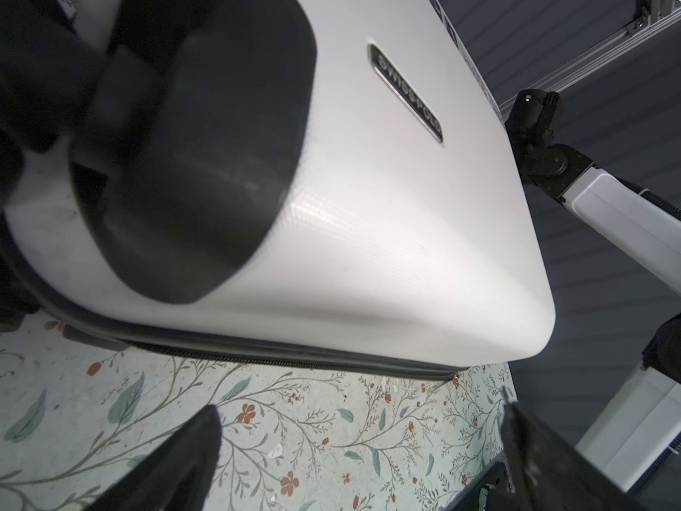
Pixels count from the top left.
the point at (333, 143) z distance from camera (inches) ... 3.6
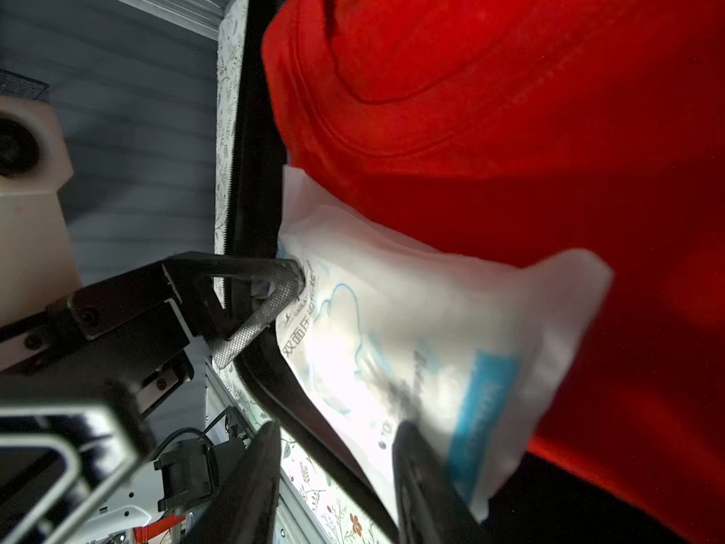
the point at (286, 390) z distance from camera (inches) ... 7.8
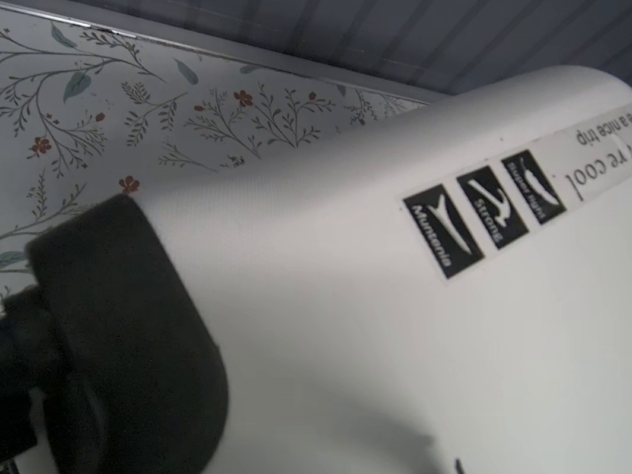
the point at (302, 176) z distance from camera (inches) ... 4.5
